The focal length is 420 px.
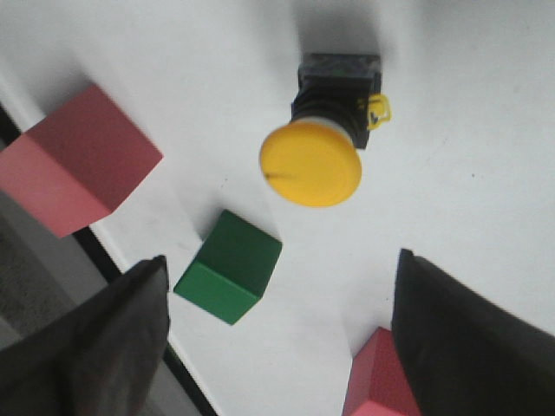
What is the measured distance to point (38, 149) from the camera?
8.13 inches

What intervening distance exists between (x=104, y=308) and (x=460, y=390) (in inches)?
2.76

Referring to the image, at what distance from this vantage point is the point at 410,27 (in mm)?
175

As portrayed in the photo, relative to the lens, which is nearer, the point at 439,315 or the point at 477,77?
the point at 439,315

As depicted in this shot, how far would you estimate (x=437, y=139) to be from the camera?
0.667 ft

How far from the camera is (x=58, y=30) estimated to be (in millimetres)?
232

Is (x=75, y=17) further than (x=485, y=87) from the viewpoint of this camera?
Yes

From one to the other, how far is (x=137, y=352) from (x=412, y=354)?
2.48 inches

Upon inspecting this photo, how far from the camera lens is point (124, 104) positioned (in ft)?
0.825

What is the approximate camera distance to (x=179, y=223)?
0.309 metres

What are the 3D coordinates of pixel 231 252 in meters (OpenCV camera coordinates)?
(-0.029, 0.040, 0.265)

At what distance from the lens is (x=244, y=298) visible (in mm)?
259

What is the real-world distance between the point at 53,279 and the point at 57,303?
0.062 ft

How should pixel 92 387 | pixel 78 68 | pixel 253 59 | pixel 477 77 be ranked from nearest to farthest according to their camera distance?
pixel 92 387 < pixel 477 77 < pixel 253 59 < pixel 78 68

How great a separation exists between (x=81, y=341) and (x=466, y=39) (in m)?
0.170

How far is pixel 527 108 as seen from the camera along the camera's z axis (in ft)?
0.598

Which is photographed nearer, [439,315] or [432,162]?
[439,315]

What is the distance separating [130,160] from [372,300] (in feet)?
0.609

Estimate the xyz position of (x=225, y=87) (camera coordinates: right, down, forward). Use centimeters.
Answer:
(-2.7, -5.3, 22.2)

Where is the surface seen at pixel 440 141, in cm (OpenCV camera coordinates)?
(7.7, -2.3, 20.4)

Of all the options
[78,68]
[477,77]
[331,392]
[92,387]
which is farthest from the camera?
[331,392]

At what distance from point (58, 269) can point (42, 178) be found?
0.134 m

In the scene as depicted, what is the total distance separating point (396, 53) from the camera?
18.3 cm
